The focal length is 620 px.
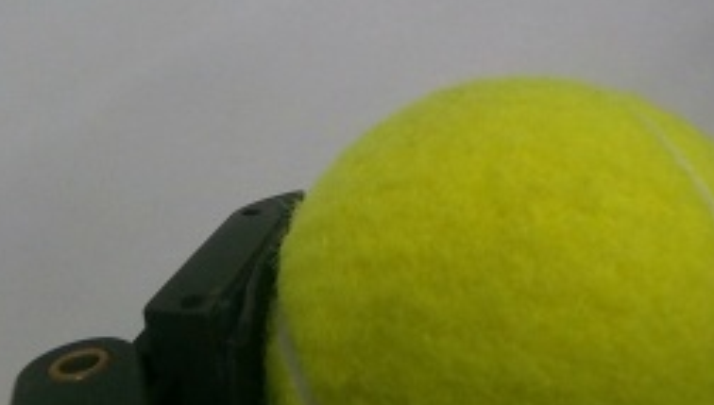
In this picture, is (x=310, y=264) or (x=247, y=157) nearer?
(x=310, y=264)

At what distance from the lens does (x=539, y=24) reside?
0.874 ft

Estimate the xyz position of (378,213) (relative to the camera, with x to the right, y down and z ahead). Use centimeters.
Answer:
(0.2, 0.1, 5.6)

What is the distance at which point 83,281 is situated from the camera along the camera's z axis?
0.655 ft

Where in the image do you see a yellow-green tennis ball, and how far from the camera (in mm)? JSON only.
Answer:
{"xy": [542, 324], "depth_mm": 49}

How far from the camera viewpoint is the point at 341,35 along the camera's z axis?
9.68 inches

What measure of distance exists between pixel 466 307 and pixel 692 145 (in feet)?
0.094

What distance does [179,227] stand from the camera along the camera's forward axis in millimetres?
210

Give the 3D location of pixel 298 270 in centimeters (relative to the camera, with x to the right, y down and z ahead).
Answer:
(-0.6, 0.7, 6.3)

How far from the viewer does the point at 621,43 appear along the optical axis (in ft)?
0.892

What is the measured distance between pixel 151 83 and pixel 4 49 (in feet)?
0.149

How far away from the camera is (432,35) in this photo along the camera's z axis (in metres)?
0.254

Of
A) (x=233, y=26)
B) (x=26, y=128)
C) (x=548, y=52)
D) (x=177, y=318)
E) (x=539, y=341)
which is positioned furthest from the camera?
(x=548, y=52)

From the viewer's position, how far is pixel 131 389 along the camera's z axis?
0.067 metres

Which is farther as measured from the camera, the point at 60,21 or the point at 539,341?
the point at 60,21

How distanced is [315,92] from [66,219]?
0.093m

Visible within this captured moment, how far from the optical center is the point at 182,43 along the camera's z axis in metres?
0.233

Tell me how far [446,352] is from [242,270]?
36 mm
